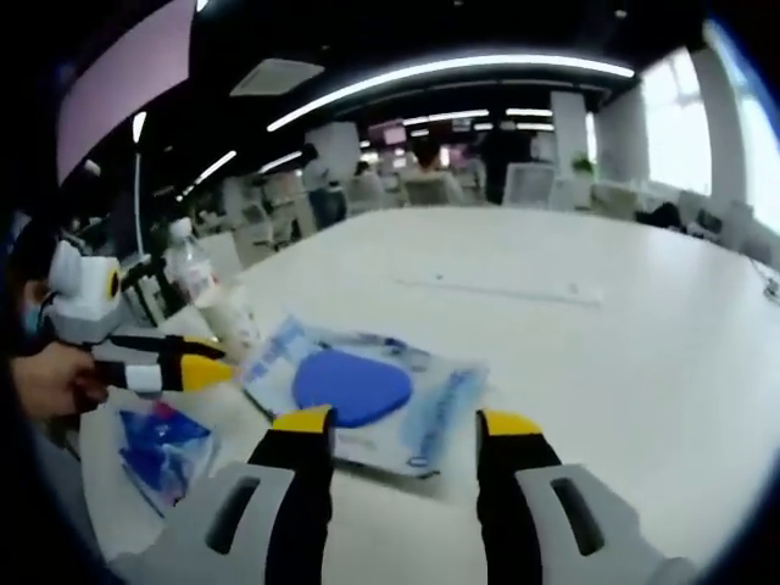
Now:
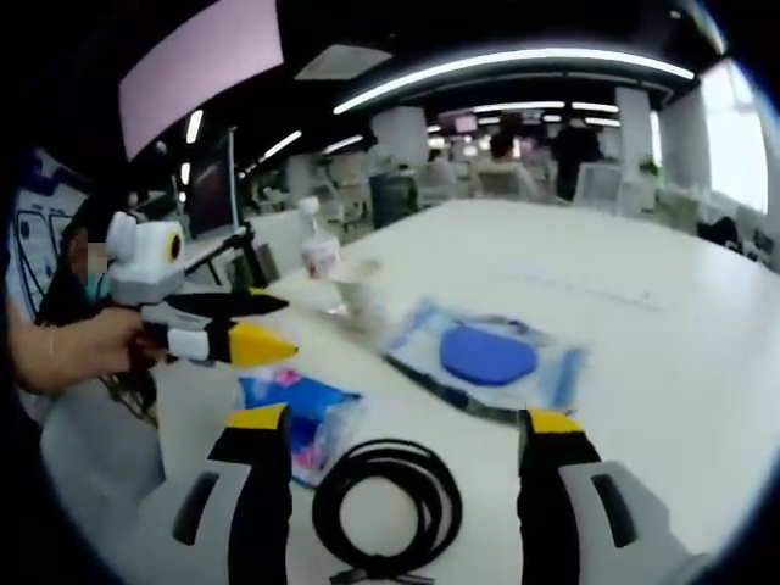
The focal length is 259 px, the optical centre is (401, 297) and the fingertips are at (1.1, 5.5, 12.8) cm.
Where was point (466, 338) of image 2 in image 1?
[327, 364]
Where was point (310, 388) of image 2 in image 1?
[178, 422]
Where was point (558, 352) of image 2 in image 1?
[440, 378]
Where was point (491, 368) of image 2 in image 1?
[353, 402]
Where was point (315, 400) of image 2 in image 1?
[177, 435]
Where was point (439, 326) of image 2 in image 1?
[301, 350]
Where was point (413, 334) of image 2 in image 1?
[275, 362]
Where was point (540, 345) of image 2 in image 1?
[416, 369]
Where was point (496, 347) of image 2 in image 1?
[363, 375]
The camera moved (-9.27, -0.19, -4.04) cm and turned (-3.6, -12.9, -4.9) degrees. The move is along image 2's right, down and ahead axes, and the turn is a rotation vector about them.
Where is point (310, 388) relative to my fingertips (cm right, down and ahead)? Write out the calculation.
Same point in image 1: (178, 422)
Lens distortion: too large to triangulate
Depth by eye ~ 25.6 cm
Right of the camera ~ -9.9 cm
Down from the camera ~ 9.9 cm
From the fingertips = (right, down, depth) - fingertips = (-9.9, 9.9, 25.6) - (1.1, 5.5, 12.8) = (-11.0, 4.4, 12.8) cm
Would the fingertips close on that exact spot? no
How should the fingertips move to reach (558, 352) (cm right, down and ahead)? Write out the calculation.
Same point in image 1: (440, 378)
Lens distortion: too large to triangulate
Depth by eye ~ 22.5 cm
Right of the camera ~ 16.1 cm
Down from the camera ~ 5.7 cm
From the fingertips = (right, down, depth) - fingertips = (16.1, 5.7, 22.5) - (1.1, 5.5, 12.8) = (15.0, 0.2, 9.7) cm
Would the fingertips close on that exact spot? no
